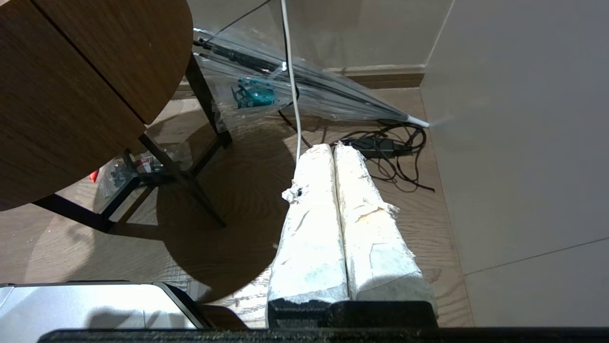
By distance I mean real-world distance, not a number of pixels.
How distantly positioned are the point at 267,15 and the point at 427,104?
46.0 cm

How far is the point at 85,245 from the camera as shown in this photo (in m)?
0.714

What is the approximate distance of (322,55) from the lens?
0.767m

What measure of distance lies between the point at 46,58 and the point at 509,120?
562 mm

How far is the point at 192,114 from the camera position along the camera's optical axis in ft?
2.805

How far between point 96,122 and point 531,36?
54.0 cm

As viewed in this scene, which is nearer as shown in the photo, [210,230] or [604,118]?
[604,118]

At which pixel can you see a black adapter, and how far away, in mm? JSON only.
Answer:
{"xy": [381, 148], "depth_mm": 774}

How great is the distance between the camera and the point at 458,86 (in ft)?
2.059

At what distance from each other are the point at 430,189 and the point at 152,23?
2.155ft

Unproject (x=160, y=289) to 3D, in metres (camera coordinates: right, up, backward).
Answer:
(-0.200, -0.160, -0.425)

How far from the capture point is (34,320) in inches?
16.27

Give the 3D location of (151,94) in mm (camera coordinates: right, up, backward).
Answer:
(-160, 85, -319)

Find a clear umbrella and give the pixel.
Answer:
[309, 95]

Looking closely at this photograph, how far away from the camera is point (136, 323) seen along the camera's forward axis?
1.344 ft

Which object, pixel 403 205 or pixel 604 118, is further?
pixel 403 205

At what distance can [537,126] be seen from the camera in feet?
1.338

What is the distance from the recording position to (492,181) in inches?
20.53

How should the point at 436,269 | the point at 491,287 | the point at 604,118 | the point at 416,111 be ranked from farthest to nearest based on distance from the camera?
the point at 416,111, the point at 436,269, the point at 491,287, the point at 604,118
